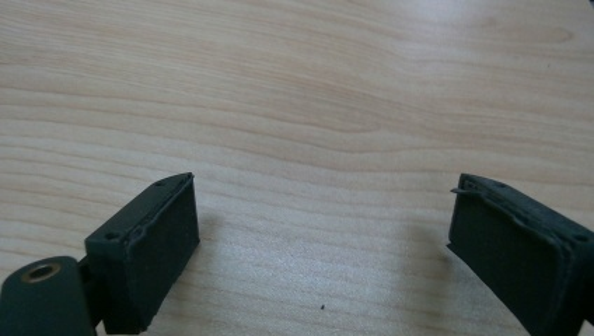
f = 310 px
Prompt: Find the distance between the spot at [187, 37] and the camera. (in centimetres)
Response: 14.7

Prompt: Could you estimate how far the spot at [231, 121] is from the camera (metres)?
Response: 0.124

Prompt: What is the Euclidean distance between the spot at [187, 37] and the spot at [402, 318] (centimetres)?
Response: 15.0

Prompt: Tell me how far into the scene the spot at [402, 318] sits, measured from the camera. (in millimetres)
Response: 91

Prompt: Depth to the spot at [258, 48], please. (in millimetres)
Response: 146

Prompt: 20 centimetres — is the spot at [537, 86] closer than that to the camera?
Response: Yes

